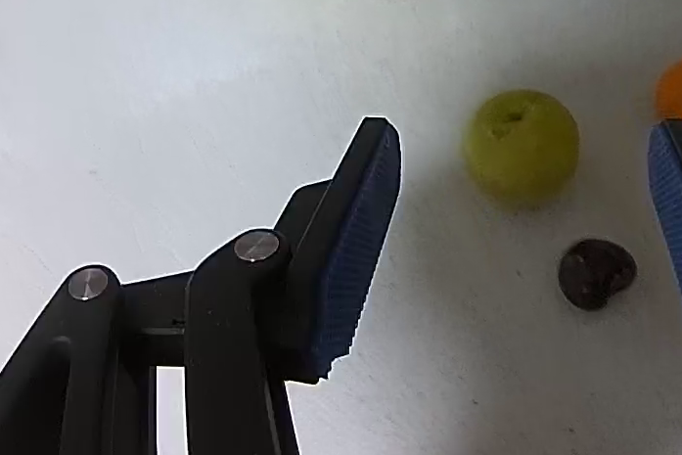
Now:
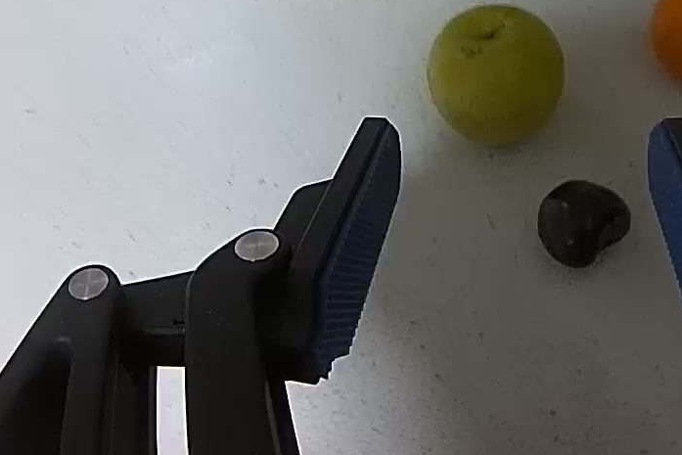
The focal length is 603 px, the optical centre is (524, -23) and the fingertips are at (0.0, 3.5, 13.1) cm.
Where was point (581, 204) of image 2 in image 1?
[595, 259]
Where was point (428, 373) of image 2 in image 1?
[466, 399]
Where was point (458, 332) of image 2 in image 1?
[491, 365]
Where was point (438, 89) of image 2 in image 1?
[471, 162]
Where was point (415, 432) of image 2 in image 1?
[457, 449]
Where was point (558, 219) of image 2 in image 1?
[575, 271]
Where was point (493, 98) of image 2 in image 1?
[518, 168]
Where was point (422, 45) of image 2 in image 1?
[452, 116]
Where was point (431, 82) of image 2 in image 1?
[465, 155]
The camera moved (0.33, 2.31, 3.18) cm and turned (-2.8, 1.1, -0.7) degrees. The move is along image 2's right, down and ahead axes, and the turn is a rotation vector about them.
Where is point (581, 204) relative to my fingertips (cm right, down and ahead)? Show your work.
Same point in image 1: (595, 259)
Lens distortion: too large to triangulate
Depth by eye ≈ 17.5 cm
Right of the camera ≈ 1.7 cm
Down from the camera ≈ 7.0 cm
Offset = (right, down, depth) - fingertips = (1.7, 7.0, 17.5) - (0.0, 3.5, 13.1) = (1.7, 3.5, 4.4) cm
Between the fingers? no
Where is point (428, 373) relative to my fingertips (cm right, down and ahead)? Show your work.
Same point in image 1: (466, 399)
Lens distortion: too large to triangulate
Depth by eye ≈ 15.5 cm
Right of the camera ≈ -3.0 cm
Down from the camera ≈ 12.2 cm
Offset = (right, down, depth) - fingertips = (-3.0, 12.2, 15.5) - (0.0, 3.5, 13.1) = (-3.0, 8.7, 2.4) cm
Between the fingers? no
